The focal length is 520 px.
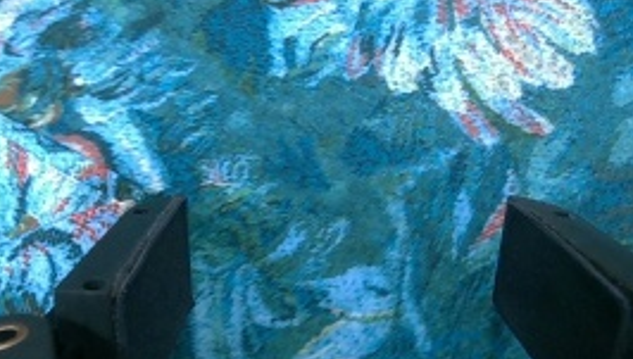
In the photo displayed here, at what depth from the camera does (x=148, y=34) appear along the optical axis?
0.157m

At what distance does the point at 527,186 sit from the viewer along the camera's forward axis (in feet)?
0.402

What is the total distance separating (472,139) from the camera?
132mm

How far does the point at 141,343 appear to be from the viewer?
0.072 metres

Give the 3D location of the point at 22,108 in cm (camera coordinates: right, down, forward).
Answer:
(-8.4, -2.0, 14.5)

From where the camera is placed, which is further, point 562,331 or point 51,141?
point 51,141

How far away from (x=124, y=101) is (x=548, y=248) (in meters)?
0.113

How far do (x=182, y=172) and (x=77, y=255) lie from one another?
40mm

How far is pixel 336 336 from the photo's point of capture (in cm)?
10.9

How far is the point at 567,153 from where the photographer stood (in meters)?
0.126

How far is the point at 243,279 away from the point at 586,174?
0.084m

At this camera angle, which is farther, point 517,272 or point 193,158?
point 193,158

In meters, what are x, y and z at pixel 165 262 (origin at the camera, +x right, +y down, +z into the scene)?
(-0.024, 0.013, 0.082)

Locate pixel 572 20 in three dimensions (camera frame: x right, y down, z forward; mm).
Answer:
(68, -42, 140)

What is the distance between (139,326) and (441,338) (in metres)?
0.064

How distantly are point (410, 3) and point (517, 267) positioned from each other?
0.094 meters

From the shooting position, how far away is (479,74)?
14.1 centimetres

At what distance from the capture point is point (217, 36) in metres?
0.155

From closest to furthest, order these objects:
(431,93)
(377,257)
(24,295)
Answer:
(24,295) < (377,257) < (431,93)

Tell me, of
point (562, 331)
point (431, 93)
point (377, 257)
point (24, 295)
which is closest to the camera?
point (562, 331)

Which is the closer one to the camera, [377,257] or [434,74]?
[377,257]

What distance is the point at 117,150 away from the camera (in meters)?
0.134
